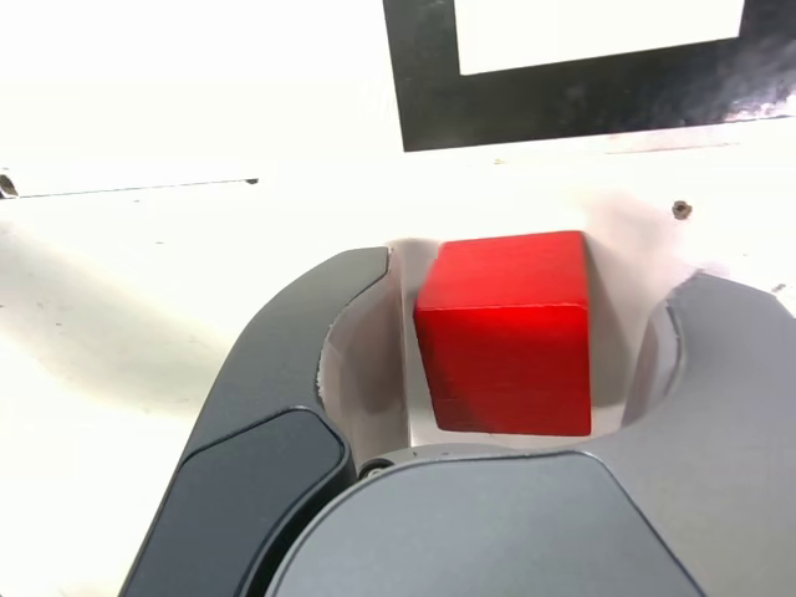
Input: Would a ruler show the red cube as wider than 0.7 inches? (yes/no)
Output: Yes.
